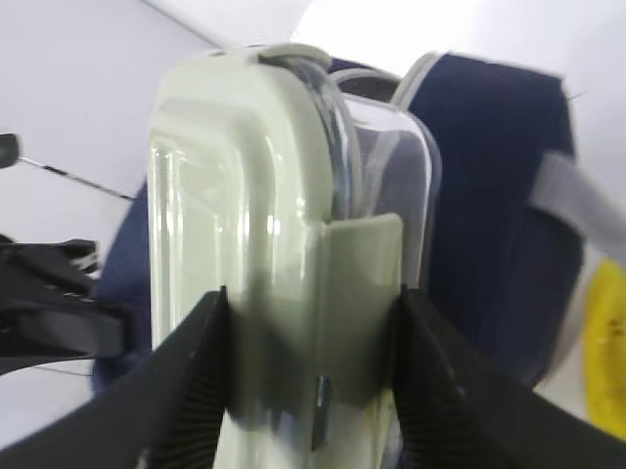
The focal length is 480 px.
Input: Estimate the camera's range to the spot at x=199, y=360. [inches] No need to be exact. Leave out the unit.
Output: 3
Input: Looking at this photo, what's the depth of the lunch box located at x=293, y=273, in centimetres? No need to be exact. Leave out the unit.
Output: 9
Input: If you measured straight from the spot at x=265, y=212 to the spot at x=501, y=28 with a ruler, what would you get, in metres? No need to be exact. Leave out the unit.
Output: 0.41
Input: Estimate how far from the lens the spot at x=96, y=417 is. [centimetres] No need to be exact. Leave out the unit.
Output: 7
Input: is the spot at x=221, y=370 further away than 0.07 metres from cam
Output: Yes
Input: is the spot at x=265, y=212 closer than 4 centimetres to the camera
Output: No
